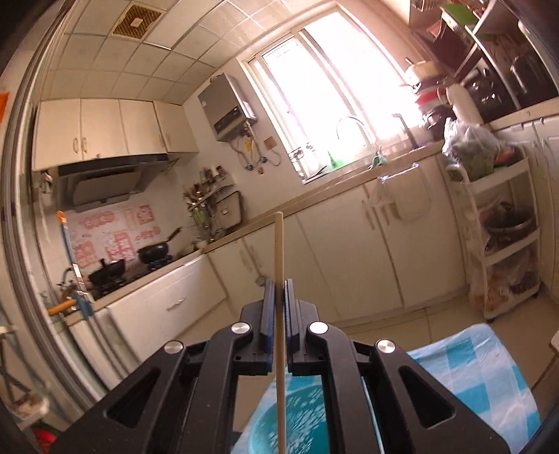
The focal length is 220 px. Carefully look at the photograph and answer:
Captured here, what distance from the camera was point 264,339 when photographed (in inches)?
2.92

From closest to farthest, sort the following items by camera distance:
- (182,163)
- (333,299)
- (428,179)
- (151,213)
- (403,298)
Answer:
(428,179), (403,298), (333,299), (151,213), (182,163)

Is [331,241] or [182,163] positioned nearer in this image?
[331,241]

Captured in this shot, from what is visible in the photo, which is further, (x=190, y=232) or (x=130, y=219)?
(x=190, y=232)

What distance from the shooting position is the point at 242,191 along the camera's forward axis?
69.63 inches

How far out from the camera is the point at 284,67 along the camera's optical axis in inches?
55.81

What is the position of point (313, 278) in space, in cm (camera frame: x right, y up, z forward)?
(18.2, -23.3, 111.3)

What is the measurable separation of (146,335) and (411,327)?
1332 mm

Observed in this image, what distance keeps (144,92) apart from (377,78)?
1.925 meters

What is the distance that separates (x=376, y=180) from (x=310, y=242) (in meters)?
0.439

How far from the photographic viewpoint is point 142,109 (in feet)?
4.475

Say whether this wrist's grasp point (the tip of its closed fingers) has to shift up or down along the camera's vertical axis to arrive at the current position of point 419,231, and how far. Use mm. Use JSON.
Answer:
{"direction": "up", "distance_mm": 51}

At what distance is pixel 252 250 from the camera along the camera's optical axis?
1.227 meters

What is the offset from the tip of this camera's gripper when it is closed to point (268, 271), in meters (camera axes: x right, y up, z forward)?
(-0.063, -0.180, 1.091)

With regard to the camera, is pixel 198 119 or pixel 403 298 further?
pixel 198 119

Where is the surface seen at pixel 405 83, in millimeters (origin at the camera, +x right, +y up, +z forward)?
(819, 986, 957)

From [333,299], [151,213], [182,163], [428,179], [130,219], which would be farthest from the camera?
[182,163]

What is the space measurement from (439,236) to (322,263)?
0.603 meters

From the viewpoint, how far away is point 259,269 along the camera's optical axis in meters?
1.245

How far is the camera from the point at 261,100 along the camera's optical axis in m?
1.491

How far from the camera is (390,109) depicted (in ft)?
3.825

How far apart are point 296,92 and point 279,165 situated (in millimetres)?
634

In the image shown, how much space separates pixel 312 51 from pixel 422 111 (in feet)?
3.384

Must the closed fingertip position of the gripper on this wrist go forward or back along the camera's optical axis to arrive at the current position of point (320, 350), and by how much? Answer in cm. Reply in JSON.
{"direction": "back", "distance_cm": 5.9}

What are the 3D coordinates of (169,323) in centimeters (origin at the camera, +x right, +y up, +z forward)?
(-60.3, -49.2, 99.1)

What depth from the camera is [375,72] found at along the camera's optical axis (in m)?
1.131

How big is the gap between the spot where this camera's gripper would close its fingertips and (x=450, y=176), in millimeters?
884
